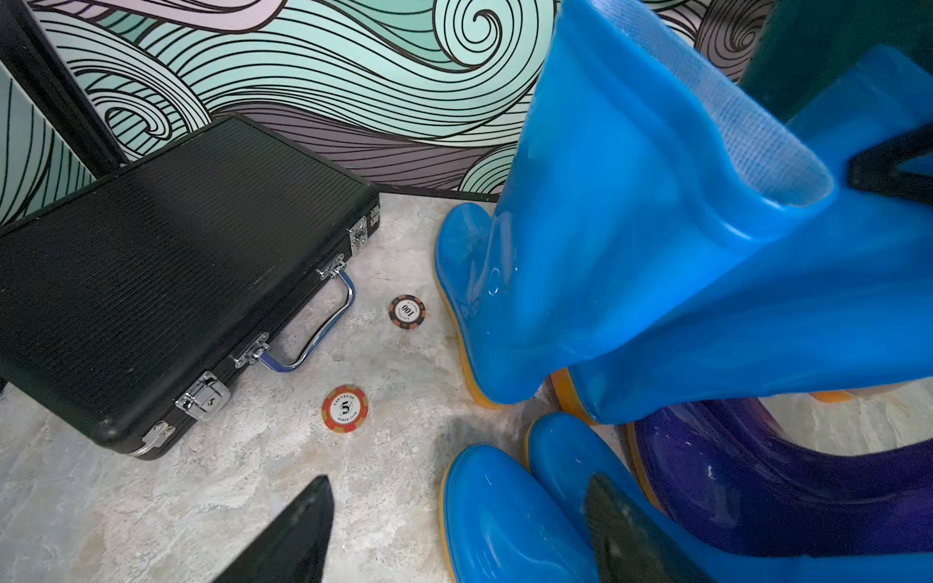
Relative to my gripper, is the black case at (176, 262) on the left or the right? left
Along the approach direction, how far must the gripper still advance to reach the black case (cm)? Number only. 19.6
